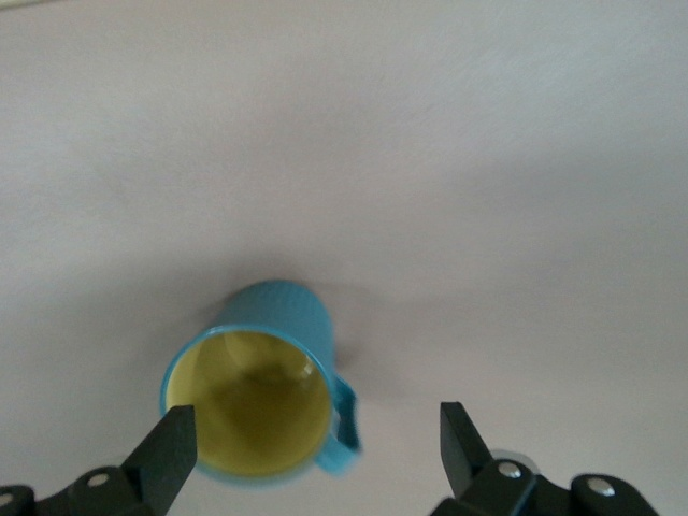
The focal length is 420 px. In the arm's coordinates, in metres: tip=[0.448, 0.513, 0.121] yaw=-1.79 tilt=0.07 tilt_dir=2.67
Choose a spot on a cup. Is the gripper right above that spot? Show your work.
Cup: at (256, 375)
Going straight down, the gripper lands at: (323, 379)
Offset right in the image ≈ -0.048 m
Offset up in the image ≈ -0.035 m
Image right, in the arm's axes = (cos(yaw), sin(yaw)) = (cos(-1.79), sin(-1.79)) = (-0.217, -0.976)
Image up, in the arm's axes = (-sin(yaw), cos(yaw)) = (0.976, -0.217)
Move = offset right × image right + offset up × image up = -0.048 × (-0.217, -0.976) + (-0.035) × (0.976, -0.217) = (-0.024, 0.054) m
Goal = tip + move = (0.448, 0.513) + (-0.024, 0.054) = (0.424, 0.567) m
Distance to move = √((-0.024)² + 0.054²) = 0.059 m
Lined up (within 0.02 m)? 0.059 ≥ 0.02, so no
